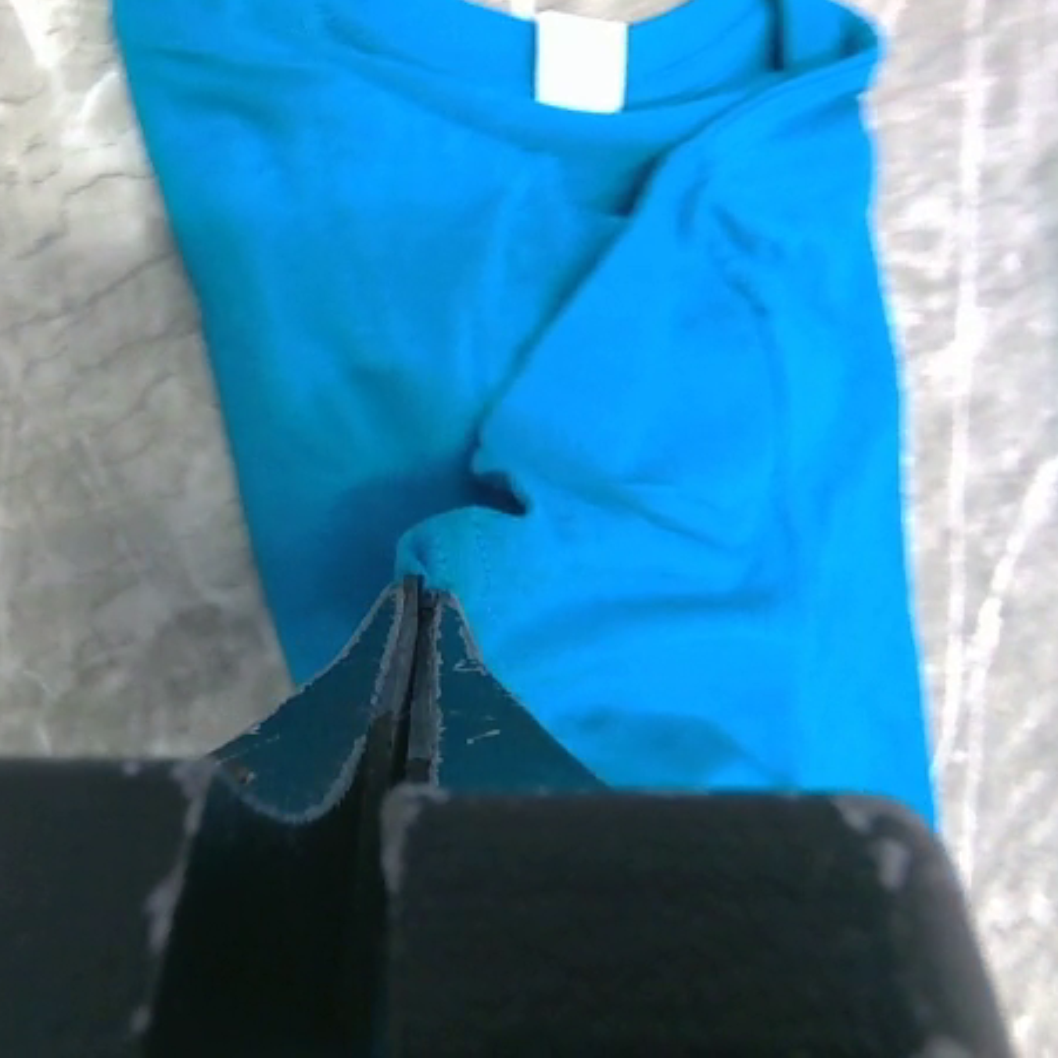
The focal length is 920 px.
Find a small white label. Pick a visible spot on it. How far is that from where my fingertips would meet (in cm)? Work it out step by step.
Where the fingertips would meet: at (424, 610), depth ≈ 14.9 cm
Small white label: at (582, 50), depth ≈ 22.4 cm
Ahead = object depth - fingertip depth = 22.4 - 14.9 = 7.5 cm
Right of the fingertips ≈ 3.6 cm
Down from the fingertips ≈ -12.8 cm
Total distance = sqrt(ahead^2 + right^2 + down^2) = sqrt(7.5^2 + 3.6^2 + (-12.8)^2) = 15.3 cm
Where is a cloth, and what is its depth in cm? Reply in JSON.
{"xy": [554, 364], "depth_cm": 21.7}
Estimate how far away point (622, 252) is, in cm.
22.3
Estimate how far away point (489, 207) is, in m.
0.205
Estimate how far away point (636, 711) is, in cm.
23.8
